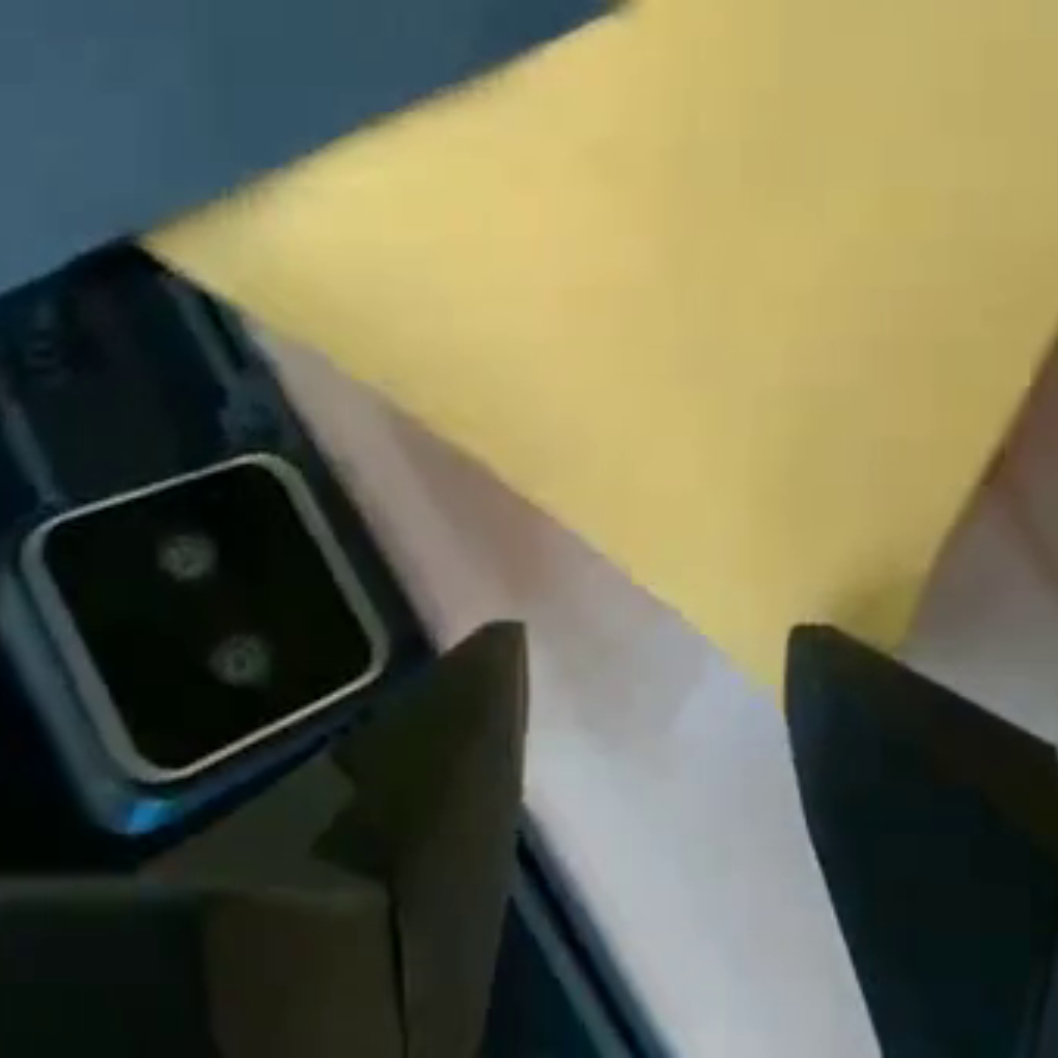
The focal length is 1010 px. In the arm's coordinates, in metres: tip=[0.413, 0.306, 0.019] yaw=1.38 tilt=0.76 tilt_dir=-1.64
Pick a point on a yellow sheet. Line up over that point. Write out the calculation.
Yellow sheet: at (695, 262)
Spot straight below the gripper: (774, 604)
Offset right in the picture ≈ -0.016 m
Offset up in the picture ≈ 0.039 m
Picture right, in the arm's axes = (cos(yaw), sin(yaw)) = (cos(1.38), sin(1.38)) = (0.190, 0.982)
Picture up, in the arm's axes = (-sin(yaw), cos(yaw)) = (-0.982, 0.190)
Move = offset right · picture right + offset up · picture up = -0.016 · (0.190, 0.982) + 0.039 · (-0.982, 0.190) = (-0.041, -0.008) m
New position = tip + move = (0.413, 0.306) + (-0.041, -0.008) = (0.372, 0.298) m
Distance to move = √((-0.041)² + (-0.008)²) = 0.042 m
Already lined up (within 0.02 m)? 0.042 ≥ 0.02, so no
